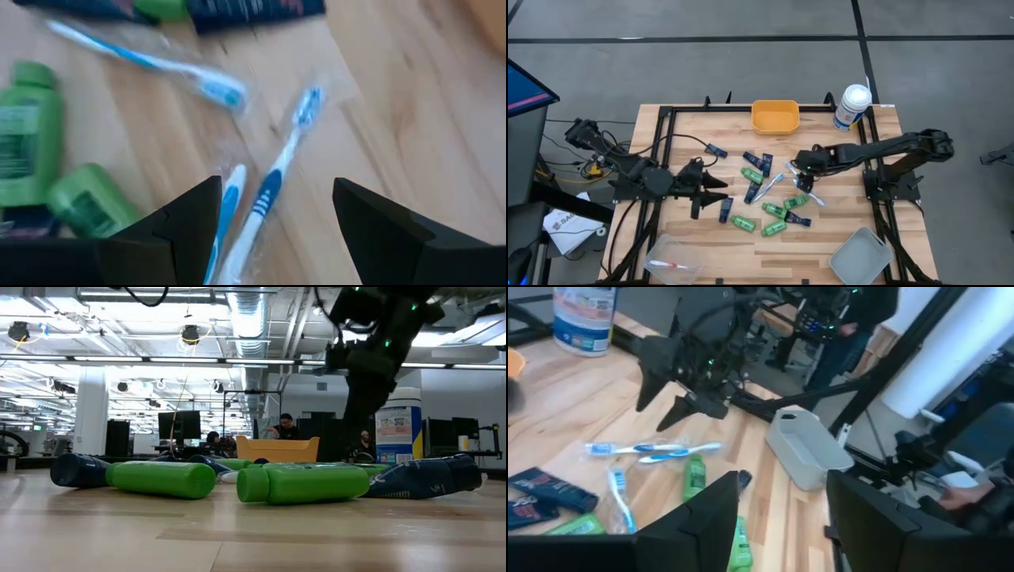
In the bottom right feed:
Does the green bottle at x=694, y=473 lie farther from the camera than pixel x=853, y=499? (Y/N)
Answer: Y.
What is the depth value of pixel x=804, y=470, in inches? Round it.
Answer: 22 in.
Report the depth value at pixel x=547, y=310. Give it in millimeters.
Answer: 2158 mm.
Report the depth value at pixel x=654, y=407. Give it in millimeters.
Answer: 560 mm.
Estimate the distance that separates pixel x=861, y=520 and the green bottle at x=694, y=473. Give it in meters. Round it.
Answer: 0.40 m.
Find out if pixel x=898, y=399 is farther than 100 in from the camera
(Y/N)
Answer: Y.
